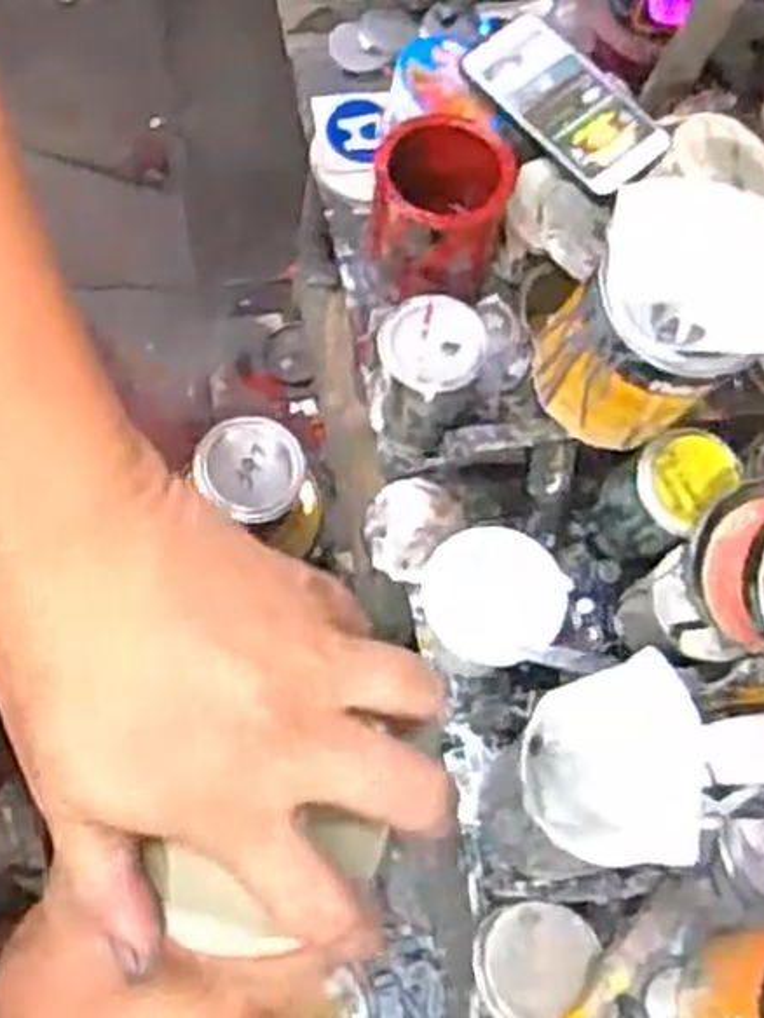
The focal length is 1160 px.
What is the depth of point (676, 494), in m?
0.793
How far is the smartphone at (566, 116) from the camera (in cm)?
87.8
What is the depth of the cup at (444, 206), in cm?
88.7
